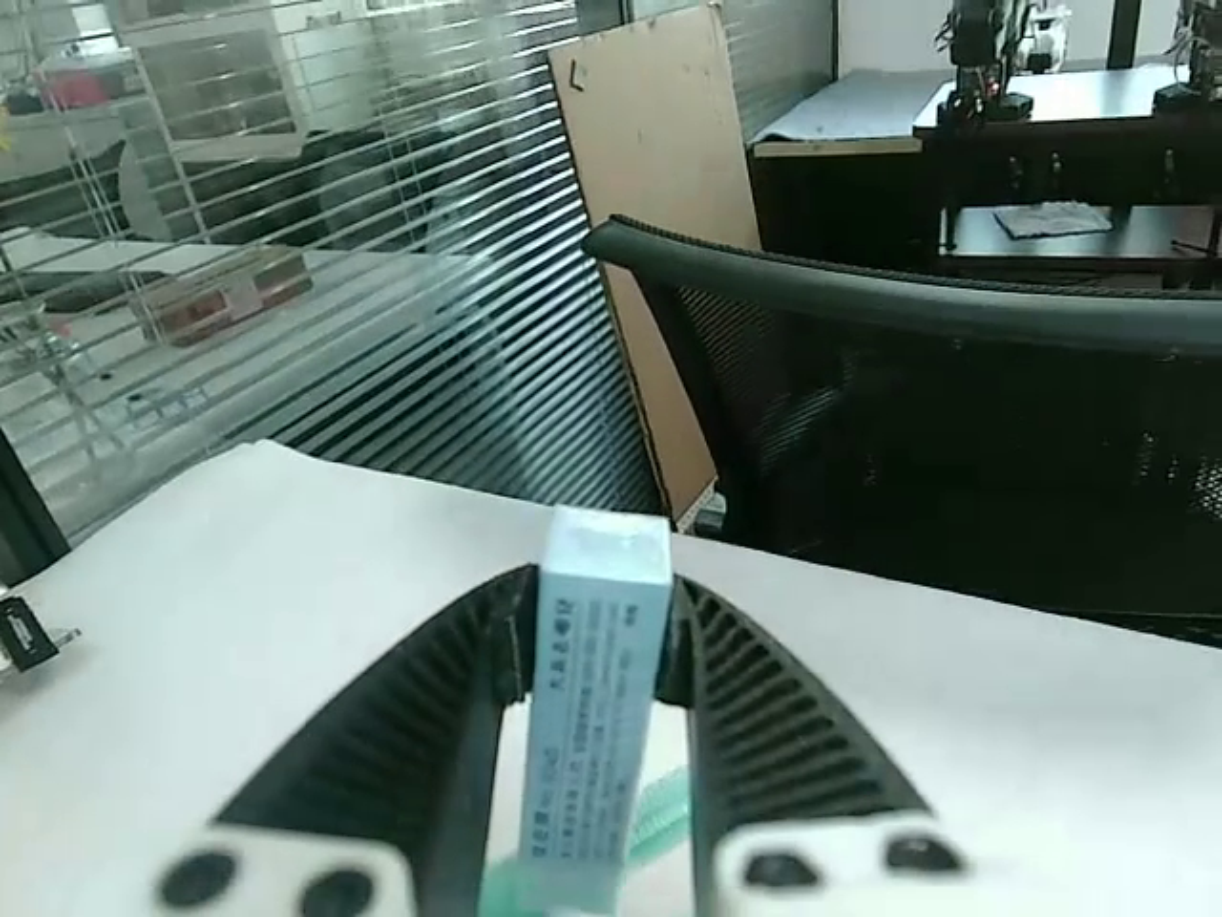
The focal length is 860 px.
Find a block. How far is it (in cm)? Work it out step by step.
Position in the image: (596, 717)
Edge pixels: (529, 707), (650, 717)
Size in the image = √((650 - 529)² + (717 - 707)²) = 121 px
True size ≈ 1.9 cm
Distance = focal length × true size / size in the image = 860 × 1.9 / 121 = 13.5 cm
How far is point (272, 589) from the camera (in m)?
0.55
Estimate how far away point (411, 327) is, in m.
0.96
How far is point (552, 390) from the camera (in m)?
1.18
